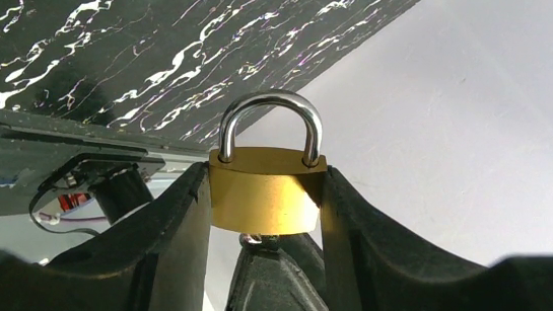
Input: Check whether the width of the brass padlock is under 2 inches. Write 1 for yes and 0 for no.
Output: 1
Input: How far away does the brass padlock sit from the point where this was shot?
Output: 5.4 inches
